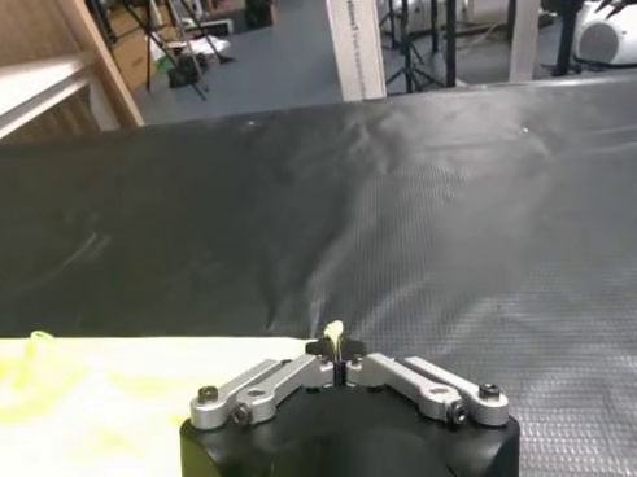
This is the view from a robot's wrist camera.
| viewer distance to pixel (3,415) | 22.8 centimeters |
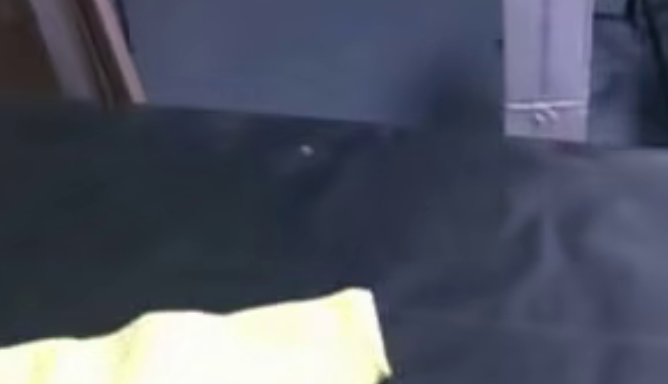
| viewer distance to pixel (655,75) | 195.7 centimeters |
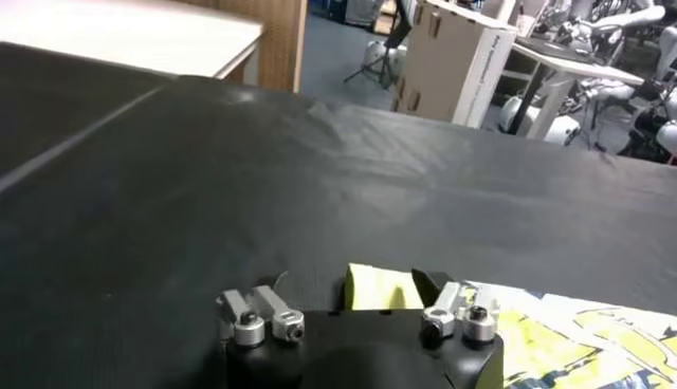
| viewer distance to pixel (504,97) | 354.1 centimeters |
